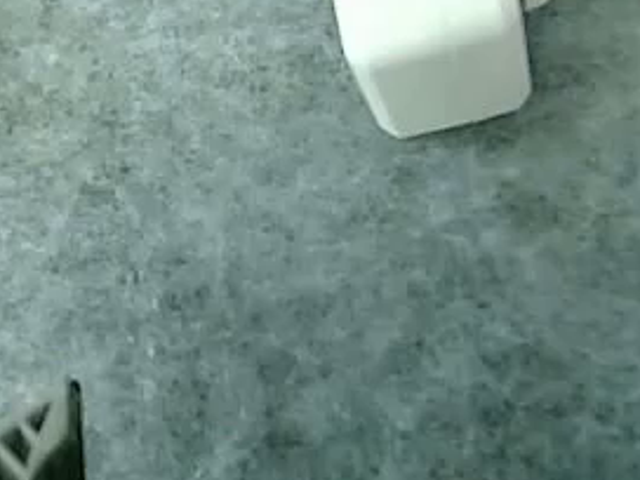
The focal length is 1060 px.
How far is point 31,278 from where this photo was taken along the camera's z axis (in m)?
0.155

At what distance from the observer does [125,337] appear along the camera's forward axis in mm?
151

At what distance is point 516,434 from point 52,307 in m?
0.067

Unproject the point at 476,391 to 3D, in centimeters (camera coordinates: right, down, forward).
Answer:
(2.0, 2.0, 14.1)

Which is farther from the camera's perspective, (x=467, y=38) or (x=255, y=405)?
(x=255, y=405)

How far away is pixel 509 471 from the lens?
13.8 cm

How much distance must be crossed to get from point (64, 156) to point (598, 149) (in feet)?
0.251

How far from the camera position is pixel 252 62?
15.7 cm

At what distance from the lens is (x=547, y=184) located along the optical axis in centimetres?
14.6

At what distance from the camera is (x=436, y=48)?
12.3 centimetres

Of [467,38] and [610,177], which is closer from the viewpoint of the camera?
[467,38]

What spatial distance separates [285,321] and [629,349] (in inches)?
1.73

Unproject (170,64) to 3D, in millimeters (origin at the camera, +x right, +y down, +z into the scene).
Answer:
(-23, -27, 159)

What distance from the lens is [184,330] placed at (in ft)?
0.490

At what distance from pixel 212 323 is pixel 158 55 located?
0.043 metres

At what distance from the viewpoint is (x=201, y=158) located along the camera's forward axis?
0.155 m

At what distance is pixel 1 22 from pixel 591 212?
9.4 cm

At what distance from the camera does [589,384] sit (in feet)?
0.455

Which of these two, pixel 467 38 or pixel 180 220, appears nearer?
pixel 467 38

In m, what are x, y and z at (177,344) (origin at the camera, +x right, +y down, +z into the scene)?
(-0.020, 0.015, 0.149)
